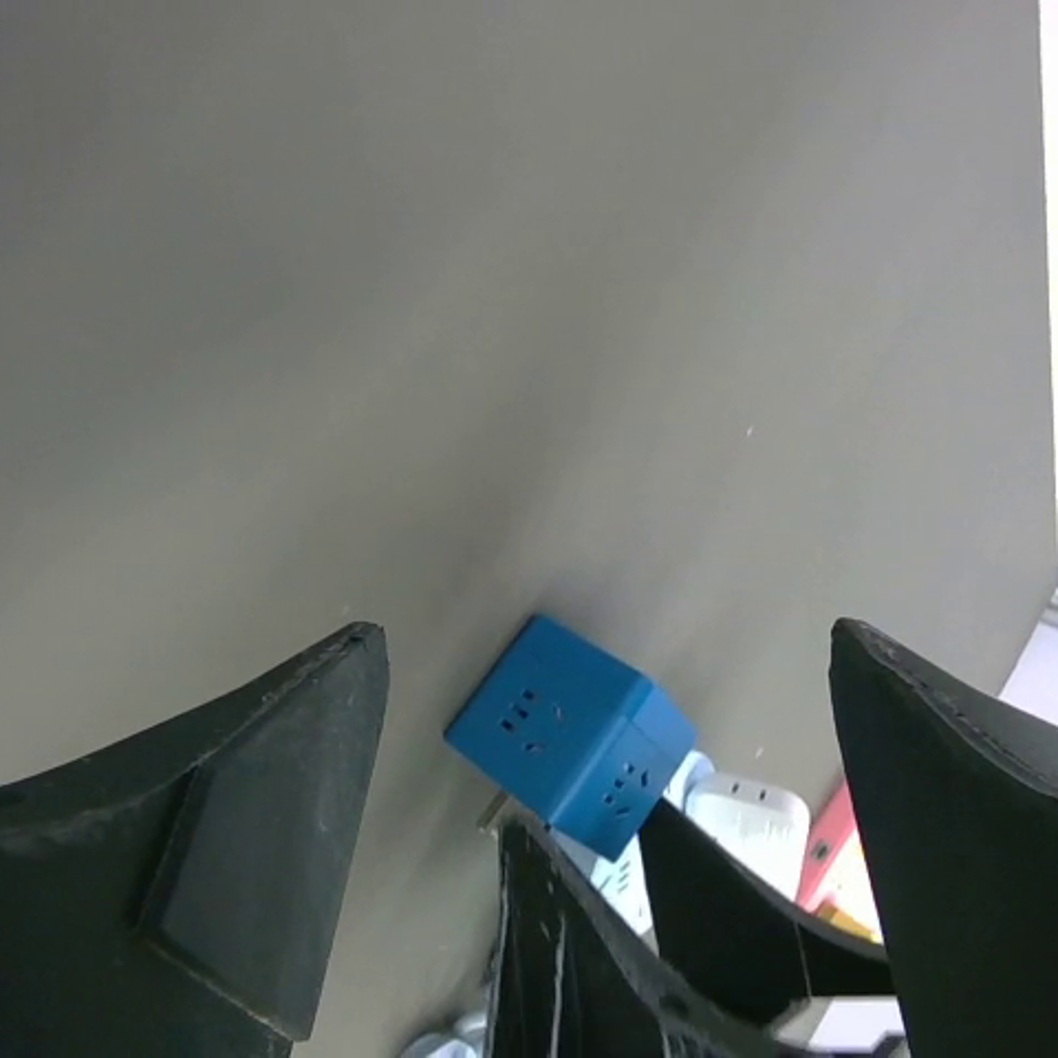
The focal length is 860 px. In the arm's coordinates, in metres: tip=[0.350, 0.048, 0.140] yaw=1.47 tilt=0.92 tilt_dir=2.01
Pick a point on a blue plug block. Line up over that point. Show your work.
Blue plug block: at (567, 726)
Spot straight below the gripper: (258, 469)
Offset right in the picture ≈ 0.071 m
Offset up in the picture ≈ -0.104 m
Picture right, in the arm's axes = (cos(yaw), sin(yaw)) = (cos(1.47), sin(1.47)) = (0.101, 0.995)
Picture up, in the arm's axes = (-sin(yaw), cos(yaw)) = (-0.995, 0.101)
Move = offset right * picture right + offset up * picture up = 0.071 * (0.101, 0.995) + (-0.104) * (-0.995, 0.101) = (0.111, 0.060) m
Target = tip + move = (0.350, 0.048) + (0.111, 0.060) = (0.461, 0.108) m
Length of the move = sqrt(0.111^2 + 0.060^2) = 0.126 m
Already lined up (within 0.02 m)? 0.126 >= 0.02, so no
